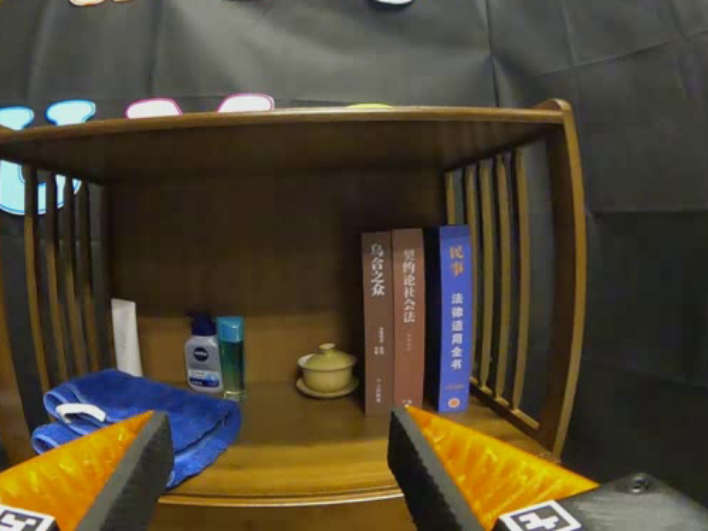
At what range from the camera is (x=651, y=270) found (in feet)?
2.64

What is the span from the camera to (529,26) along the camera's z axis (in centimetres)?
100.2

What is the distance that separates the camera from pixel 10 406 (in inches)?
12.99

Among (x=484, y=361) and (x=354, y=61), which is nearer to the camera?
(x=484, y=361)

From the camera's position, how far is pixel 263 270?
0.68m

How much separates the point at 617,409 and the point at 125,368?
976mm

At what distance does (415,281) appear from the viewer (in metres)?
0.55

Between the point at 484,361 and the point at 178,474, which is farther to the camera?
the point at 484,361

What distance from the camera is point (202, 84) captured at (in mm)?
922

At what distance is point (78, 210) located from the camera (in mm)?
547

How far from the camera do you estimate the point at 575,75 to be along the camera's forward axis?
36.21 inches

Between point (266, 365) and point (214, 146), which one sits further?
point (266, 365)

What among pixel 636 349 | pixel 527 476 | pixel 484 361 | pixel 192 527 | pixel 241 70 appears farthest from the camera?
pixel 241 70

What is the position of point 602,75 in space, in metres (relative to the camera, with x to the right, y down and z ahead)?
(0.577, -0.457, 0.853)

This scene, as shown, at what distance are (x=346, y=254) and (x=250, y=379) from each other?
0.874 feet

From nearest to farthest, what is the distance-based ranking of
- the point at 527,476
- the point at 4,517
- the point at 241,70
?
the point at 4,517 < the point at 527,476 < the point at 241,70

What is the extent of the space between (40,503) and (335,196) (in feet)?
2.11

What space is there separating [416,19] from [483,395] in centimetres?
100.7

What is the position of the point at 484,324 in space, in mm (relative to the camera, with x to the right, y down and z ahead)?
(171, 89, 587)

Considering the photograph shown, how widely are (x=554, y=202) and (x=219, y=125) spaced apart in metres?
0.32

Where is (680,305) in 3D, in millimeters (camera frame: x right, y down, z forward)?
(647, 110, 746)

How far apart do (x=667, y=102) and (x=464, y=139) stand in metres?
0.62

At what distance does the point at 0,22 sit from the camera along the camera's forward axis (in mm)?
775
